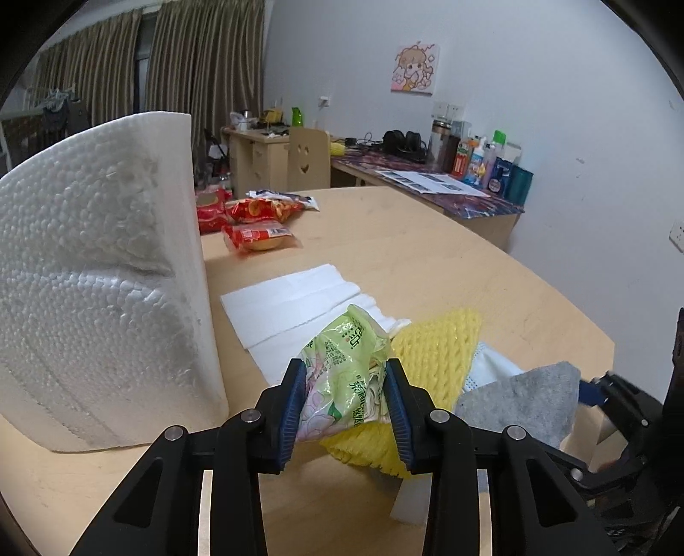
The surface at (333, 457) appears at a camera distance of 131 millimeters.
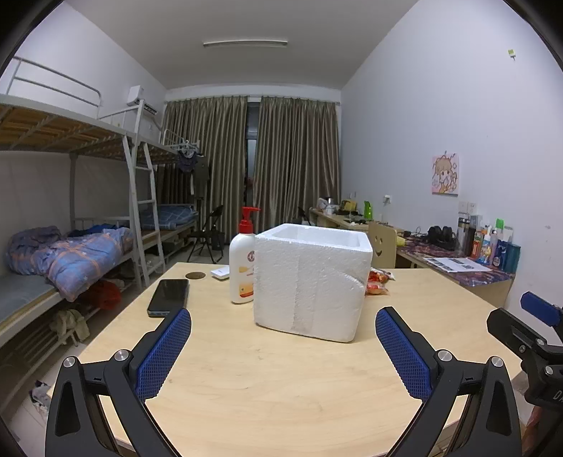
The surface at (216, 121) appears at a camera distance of 3492 millimeters.
